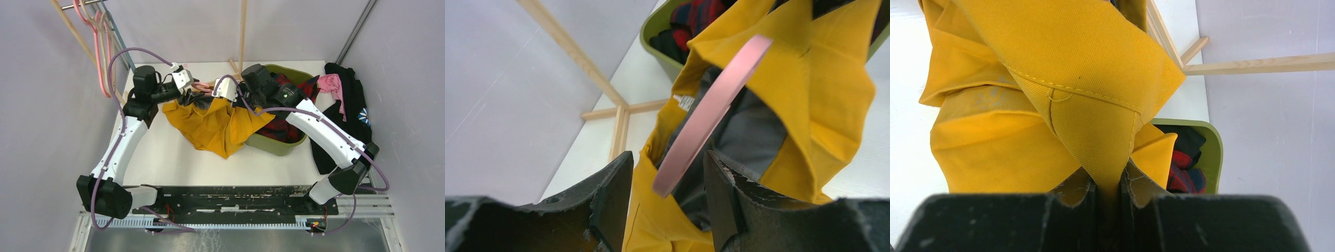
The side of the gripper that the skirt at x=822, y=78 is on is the right.
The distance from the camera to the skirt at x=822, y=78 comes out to 0.238m.
